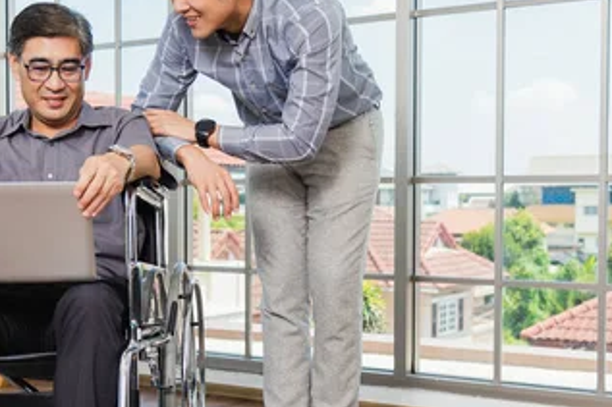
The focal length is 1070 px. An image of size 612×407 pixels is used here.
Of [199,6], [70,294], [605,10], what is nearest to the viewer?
[70,294]

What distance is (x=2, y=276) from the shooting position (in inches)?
73.9

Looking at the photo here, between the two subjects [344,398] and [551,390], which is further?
[551,390]

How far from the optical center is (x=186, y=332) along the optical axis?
7.57 ft

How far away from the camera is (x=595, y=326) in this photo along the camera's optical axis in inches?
127

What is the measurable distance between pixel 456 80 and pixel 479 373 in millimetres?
934

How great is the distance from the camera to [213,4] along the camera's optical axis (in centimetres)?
234

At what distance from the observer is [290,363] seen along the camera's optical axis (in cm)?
264

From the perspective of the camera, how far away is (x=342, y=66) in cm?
254

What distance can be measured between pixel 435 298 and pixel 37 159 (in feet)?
5.45

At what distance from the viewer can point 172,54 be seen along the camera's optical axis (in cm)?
258

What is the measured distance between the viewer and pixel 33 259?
73.2 inches

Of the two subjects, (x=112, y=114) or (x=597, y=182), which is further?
(x=597, y=182)

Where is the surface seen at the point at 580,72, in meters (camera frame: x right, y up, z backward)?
(0.82, 0.39, -3.27)

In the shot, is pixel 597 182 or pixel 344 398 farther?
pixel 597 182

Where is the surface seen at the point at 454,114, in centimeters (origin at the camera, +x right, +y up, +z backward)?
(47, 28, -346)

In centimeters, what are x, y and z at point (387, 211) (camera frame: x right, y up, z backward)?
(27, -3, -358)

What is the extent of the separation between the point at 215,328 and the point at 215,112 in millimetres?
802

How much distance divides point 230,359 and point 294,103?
5.43 feet

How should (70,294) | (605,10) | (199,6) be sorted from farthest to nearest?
(605,10) → (199,6) → (70,294)

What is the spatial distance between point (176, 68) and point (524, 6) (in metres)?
1.25

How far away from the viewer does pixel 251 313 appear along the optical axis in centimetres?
380

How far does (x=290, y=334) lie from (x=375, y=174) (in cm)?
45
